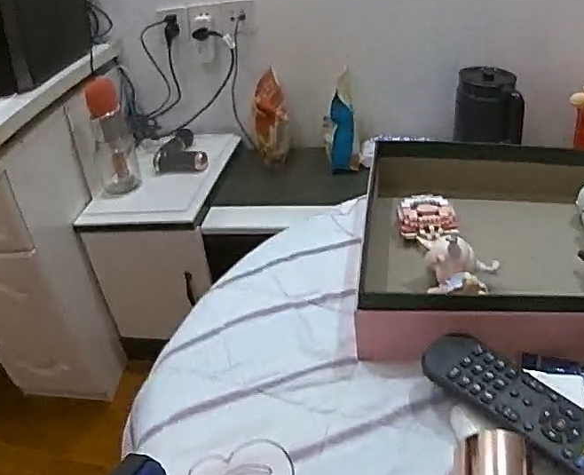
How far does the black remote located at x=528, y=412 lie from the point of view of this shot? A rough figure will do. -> 28 centimeters
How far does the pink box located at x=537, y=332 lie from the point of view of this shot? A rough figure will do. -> 34 centimeters
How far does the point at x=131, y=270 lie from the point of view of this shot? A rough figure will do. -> 120 centimeters
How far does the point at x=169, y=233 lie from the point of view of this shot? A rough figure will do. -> 112 centimeters
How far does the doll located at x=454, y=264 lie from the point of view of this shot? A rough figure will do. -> 40 centimeters
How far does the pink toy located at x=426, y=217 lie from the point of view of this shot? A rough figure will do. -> 47 centimeters
